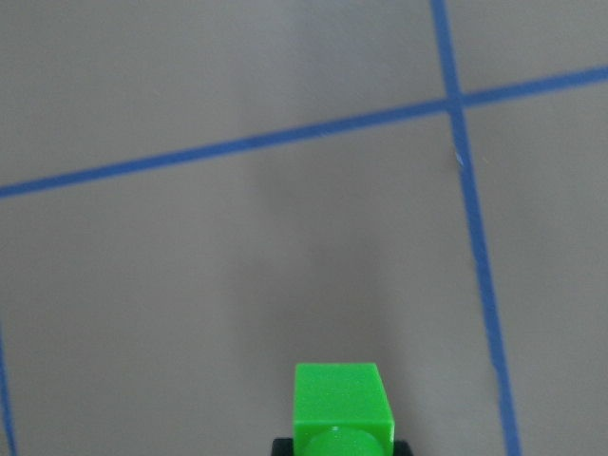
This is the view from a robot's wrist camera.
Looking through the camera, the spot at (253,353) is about 0.336 metres away.
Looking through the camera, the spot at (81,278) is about 0.362 metres away.
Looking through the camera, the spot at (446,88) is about 0.311 metres away.
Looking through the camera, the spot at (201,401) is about 0.343 metres away.
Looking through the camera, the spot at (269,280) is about 0.334 metres away.
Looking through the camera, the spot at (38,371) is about 0.369 metres away.
